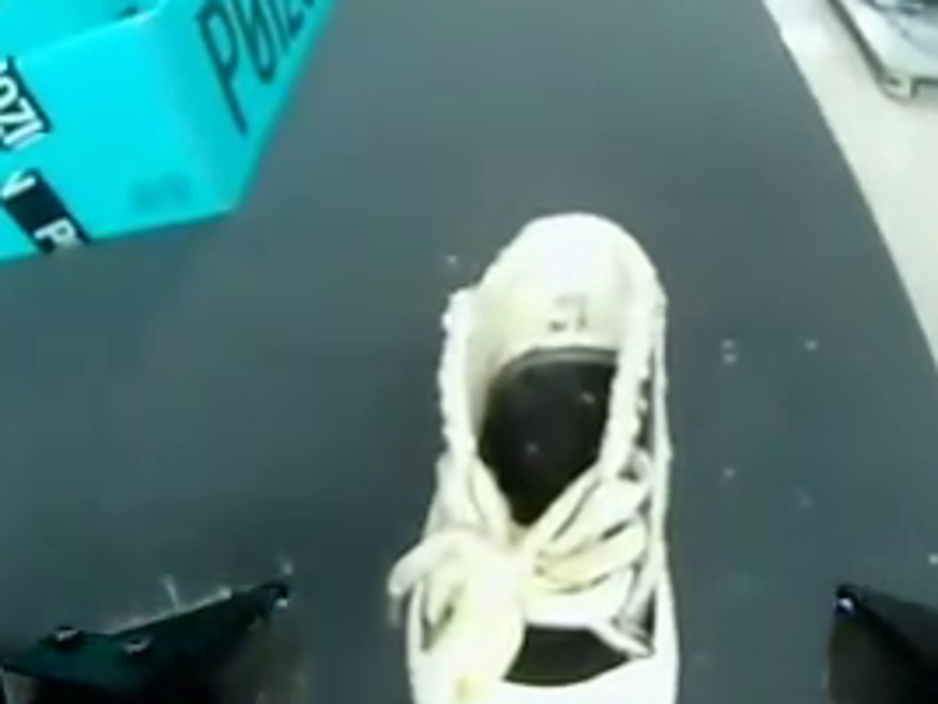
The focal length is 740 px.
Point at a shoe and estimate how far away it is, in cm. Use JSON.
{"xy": [533, 583], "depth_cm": 21.7}
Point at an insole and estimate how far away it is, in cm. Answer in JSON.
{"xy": [544, 429], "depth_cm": 25.4}
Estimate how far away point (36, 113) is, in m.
0.365
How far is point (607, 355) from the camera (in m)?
0.265
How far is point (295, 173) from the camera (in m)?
0.476
